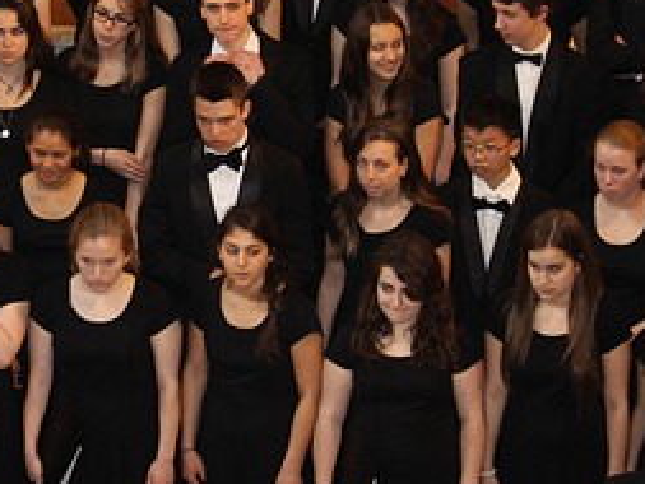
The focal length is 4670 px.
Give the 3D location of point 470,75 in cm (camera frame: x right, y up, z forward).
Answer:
(41, 47, 1312)

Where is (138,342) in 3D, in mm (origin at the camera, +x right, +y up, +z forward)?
(-471, -259, 11970)

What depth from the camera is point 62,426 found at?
12.1 meters

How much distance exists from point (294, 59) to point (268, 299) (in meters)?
1.43

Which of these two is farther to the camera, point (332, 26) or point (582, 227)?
point (332, 26)

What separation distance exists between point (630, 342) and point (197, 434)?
1173mm

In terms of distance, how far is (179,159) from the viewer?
1253cm

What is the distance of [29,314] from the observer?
12.1 meters

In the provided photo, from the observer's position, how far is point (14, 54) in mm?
12788

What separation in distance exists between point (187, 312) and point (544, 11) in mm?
1508

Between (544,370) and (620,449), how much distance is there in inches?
11.9

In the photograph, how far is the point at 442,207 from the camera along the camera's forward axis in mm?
12226

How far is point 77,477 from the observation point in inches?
481

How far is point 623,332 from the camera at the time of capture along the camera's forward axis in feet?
38.6

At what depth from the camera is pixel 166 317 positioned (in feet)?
39.3

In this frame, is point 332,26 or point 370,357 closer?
point 370,357

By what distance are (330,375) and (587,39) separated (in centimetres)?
220

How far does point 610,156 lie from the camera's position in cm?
1202

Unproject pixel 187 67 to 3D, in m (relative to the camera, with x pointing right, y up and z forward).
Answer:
(-0.38, 0.49, 13.08)

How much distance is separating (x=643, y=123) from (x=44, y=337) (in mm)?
1848
